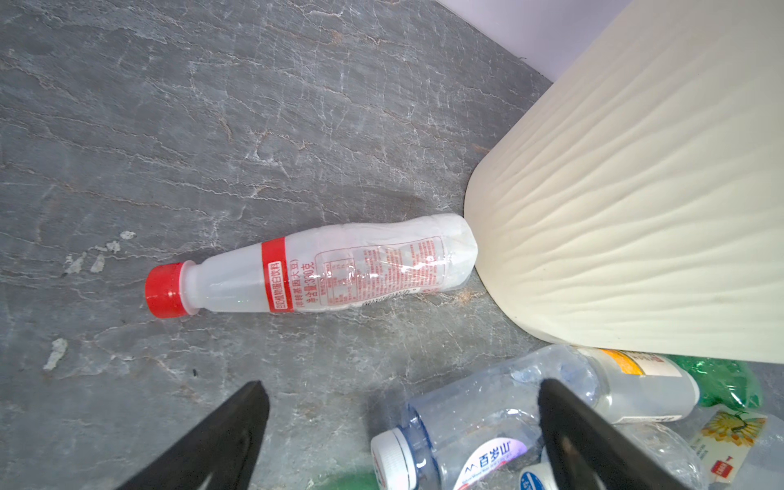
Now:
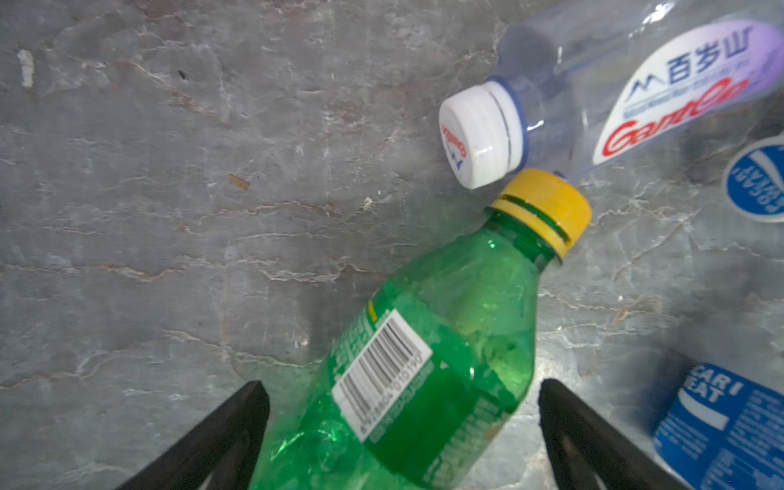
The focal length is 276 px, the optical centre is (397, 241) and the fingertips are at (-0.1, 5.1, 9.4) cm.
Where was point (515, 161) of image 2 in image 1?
[412, 487]
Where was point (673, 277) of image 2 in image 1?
out of view
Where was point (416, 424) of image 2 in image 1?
out of view
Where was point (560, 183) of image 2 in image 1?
out of view
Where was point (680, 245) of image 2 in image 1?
out of view
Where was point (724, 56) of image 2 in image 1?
[500, 454]
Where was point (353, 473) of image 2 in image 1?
out of view
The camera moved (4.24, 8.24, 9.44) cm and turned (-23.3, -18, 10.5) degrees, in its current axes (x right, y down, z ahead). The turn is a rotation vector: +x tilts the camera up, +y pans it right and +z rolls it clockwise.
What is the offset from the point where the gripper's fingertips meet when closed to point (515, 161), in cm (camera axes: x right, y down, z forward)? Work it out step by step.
Match in image 1: (412, 487)
Lens distortion: small, but non-square pixels can throw off triangulation
Depth ≈ 9.1 cm
Right of the camera ≈ 3.9 cm
Down from the camera ≈ -2.4 cm
From the fingertips = (right, down, depth) - fingertips = (3.9, -2.4, 9.1) - (-0.1, 5.1, 9.4) = (4.0, -7.5, -0.3) cm
If I closed now, would that point be between the fingertips? no
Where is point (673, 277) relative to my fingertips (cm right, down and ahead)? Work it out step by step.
Match in image 1: out of view, so can't triangulate
Depth ≈ 13.9 cm
Right of the camera = (x - centre x) × depth / focal length = (673 - 397) × 13.9 / 276 = 13.9 cm
Down from the camera = (y - centre y) × depth / focal length = (277 - 241) × 13.9 / 276 = 1.8 cm
From the fingertips = (right, down, depth) - fingertips = (13.9, 1.8, 13.9) - (-0.1, 5.1, 9.4) = (14.0, -3.3, 4.5) cm
If I closed now, would that point be between the fingertips? no
